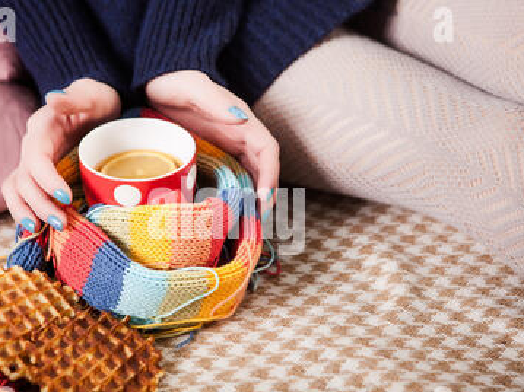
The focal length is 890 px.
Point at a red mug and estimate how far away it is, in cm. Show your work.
Position in the image: (137, 142)
Endpoints: (81, 163), (194, 162)
Apparent size = sqrt((194 - 81)^2 + (163 - 162)^2) = 113 px
Real size: about 9.0 cm
Distance = focal length * real size / apparent size = 890 * 9.0 / 113 = 70.9 cm
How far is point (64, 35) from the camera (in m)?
0.783
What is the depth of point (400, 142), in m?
0.752
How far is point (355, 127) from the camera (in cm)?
76.6
